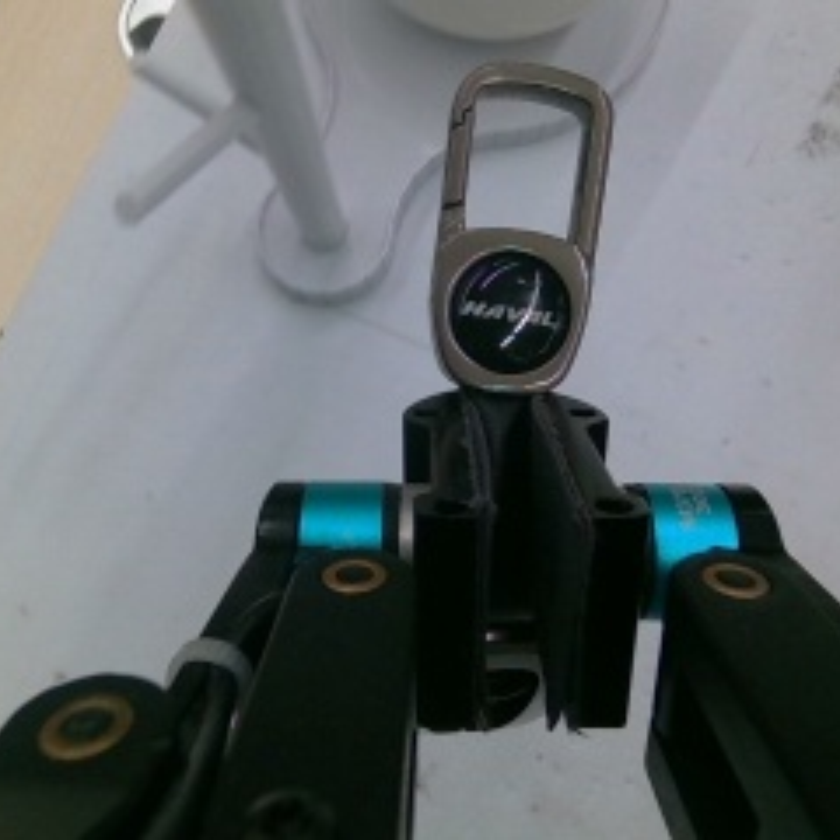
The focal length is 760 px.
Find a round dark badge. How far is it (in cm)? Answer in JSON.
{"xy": [509, 306], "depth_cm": 11.6}
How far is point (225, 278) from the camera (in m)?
0.337
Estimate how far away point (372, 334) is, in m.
0.335
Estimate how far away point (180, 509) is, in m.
0.324
